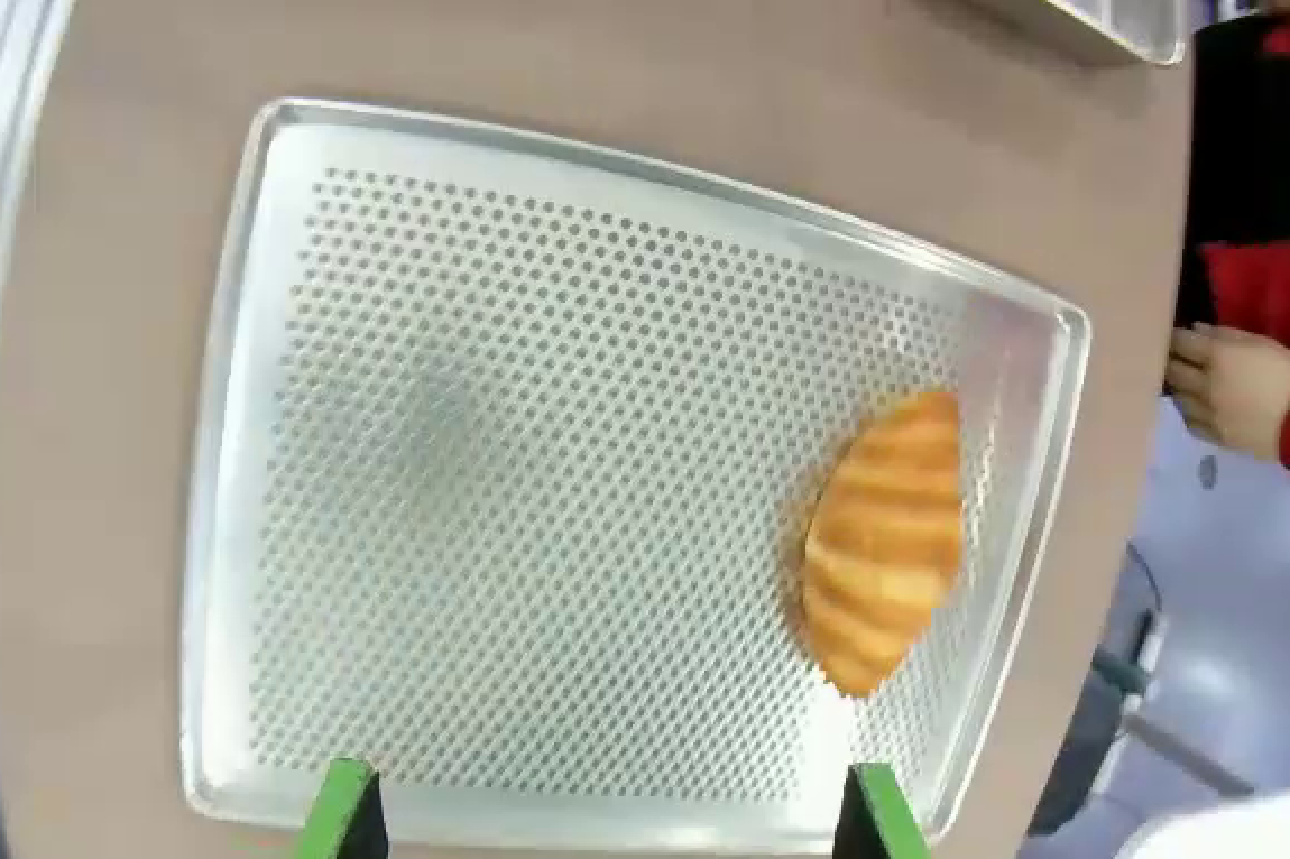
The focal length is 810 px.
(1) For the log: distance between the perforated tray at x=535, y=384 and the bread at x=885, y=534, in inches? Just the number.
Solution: 6.2
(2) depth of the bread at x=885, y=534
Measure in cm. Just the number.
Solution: 33.0
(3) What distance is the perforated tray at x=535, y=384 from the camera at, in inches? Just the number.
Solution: 12.8
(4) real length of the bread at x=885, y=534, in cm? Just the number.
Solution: 13.2
